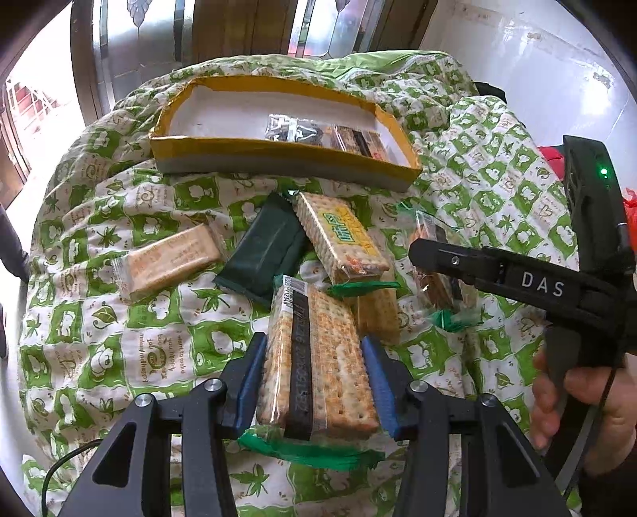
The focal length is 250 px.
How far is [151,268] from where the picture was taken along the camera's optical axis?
0.152 metres

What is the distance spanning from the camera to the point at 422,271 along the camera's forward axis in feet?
0.480

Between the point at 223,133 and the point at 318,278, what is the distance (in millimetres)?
213

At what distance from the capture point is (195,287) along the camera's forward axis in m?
0.160

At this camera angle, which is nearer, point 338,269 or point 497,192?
point 338,269

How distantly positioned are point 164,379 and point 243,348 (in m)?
0.059

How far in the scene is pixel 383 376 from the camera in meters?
0.082

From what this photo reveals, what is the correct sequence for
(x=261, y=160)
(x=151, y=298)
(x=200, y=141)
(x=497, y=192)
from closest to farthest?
(x=151, y=298) < (x=200, y=141) < (x=261, y=160) < (x=497, y=192)

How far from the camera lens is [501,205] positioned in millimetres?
235

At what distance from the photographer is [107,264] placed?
14.3 cm

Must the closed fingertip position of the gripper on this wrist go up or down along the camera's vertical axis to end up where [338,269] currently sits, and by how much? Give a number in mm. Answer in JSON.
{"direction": "up", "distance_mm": 38}

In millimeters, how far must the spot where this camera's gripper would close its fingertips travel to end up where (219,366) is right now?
63

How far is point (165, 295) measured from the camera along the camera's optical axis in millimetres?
151

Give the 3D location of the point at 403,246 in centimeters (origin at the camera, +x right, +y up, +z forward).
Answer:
(8.7, 2.7, 22.7)

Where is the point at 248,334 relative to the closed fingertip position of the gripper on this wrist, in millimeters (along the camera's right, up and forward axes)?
(-43, -5, 21)

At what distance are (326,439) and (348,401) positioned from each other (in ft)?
0.060

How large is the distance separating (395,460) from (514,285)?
12.0 cm

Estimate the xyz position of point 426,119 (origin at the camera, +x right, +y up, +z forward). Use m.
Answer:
(0.199, 0.275, 0.338)

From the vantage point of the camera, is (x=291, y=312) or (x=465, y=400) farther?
(x=291, y=312)

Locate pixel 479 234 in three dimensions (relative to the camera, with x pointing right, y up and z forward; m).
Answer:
(0.205, 0.049, 0.251)

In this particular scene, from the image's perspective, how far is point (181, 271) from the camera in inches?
6.29

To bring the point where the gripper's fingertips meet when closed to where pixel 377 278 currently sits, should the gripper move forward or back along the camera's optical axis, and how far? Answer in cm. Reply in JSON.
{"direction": "forward", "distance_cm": 2.8}

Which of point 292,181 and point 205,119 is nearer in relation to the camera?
point 292,181

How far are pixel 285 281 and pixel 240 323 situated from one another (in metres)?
0.051

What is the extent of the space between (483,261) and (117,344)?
21.4 cm

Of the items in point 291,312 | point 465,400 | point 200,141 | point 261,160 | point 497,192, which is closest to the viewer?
point 465,400

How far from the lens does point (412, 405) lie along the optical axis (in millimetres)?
68
